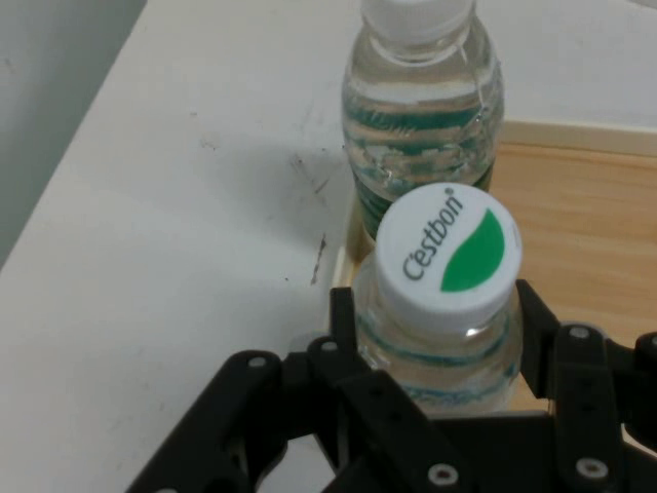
Input: Depth ordering question: pixel (148, 66) in front of the tray at (585, 205) relative to the camera? Reply YES or NO.
Output: NO.
Input: What's the camera depth reading for pixel (321, 310)? (Unit: mm)
Output: 329 mm.
Input: Work out whether pixel (624, 321) or pixel (285, 217) is the more distant one.
Output: Pixel (285, 217).
Input: Between pixel (214, 200) and pixel (156, 20), how far is it? (Unit: mm)
Output: 148 mm.
